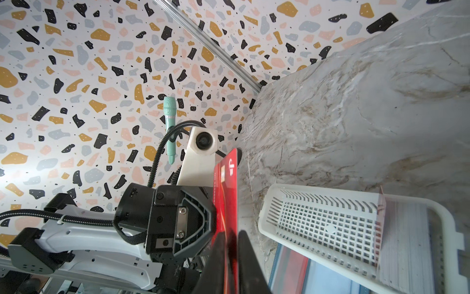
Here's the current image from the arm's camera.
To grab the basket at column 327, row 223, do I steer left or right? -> right
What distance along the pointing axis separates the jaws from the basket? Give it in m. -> 0.140
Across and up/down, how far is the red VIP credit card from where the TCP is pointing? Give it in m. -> 0.004 to the left, 0.006 up
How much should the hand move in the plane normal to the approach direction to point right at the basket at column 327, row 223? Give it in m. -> 0.172 to the right, 0.158 down
